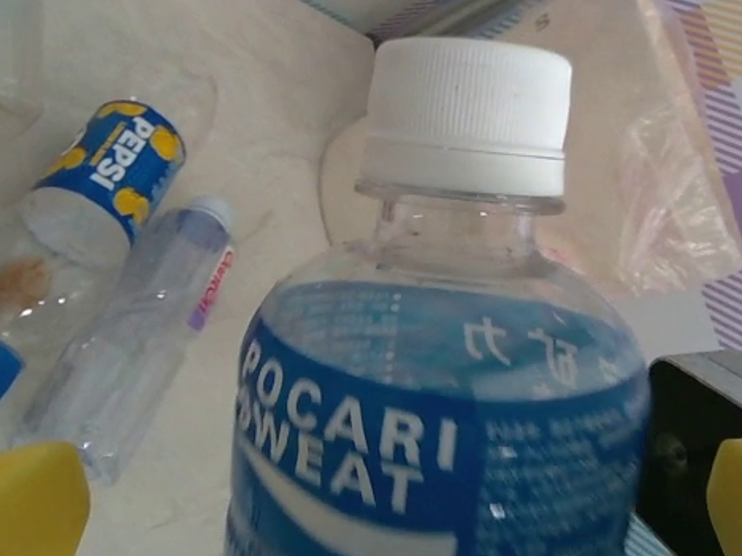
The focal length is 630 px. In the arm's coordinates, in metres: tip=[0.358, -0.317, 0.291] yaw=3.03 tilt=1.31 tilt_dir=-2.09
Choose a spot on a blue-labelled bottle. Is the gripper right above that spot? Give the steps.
Blue-labelled bottle: pixel (441, 445)
Spot straight below the gripper: (397, 475)
Error right in the image ~ -0.006 m, after correcting for the viewing angle (in raw pixels, the point is right of the landing spot)
Error up in the image ~ 0.001 m
Image right, in the arm's axes = (cos(yaw), sin(yaw)) = (cos(3.03), sin(3.03)) = (-0.994, 0.111)
Image up, in the arm's axes = (-sin(yaw), cos(yaw)) = (-0.111, -0.994)
Move = error right * image right + error up * image up = -0.006 * (-0.994, 0.111) + 0.001 * (-0.111, -0.994) = (0.006, -0.002) m
New position = tip + move = (0.358, -0.317) + (0.006, -0.002) = (0.364, -0.319) m
Distance to move = sqrt(0.006**2 + (-0.002)**2) = 0.006 m
Lined up (within 0.02 m)? 0.006 < 0.02, so yes
